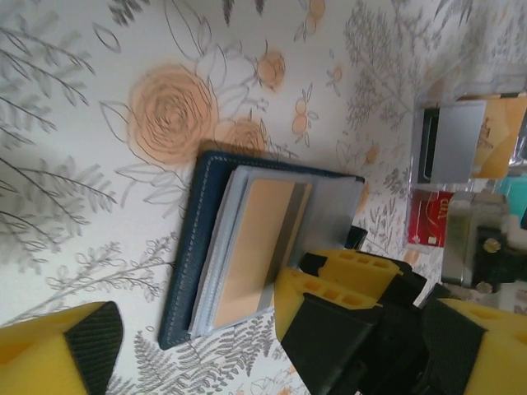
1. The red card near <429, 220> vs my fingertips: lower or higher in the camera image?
Higher
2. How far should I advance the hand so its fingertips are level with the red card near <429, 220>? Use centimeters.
25.4 centimeters
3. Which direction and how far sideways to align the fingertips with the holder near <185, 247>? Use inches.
1.5 inches left
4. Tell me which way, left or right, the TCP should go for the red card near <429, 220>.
Right
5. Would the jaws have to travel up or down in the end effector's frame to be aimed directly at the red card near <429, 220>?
Down
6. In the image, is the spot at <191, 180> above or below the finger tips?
Above
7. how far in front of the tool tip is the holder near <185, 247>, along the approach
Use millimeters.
54 millimeters
